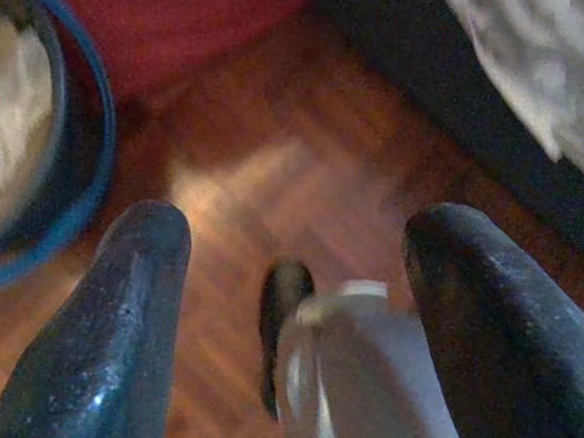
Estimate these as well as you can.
Question: Find the depth of the parquet floor @ (236, 189).
(A) 25.6 inches
(B) 39.6 inches
Answer: (A)

Question: What depth would a depth sensor at the camera report for the wooden floor @ (271, 141)?
(A) 25.8 inches
(B) 37.1 inches
(C) 53.3 inches
(D) 18.0 inches
Answer: (A)

Question: Need the farther of point (214, 241) and point (555, 17) from the camera.
(A) point (214, 241)
(B) point (555, 17)
Answer: (A)

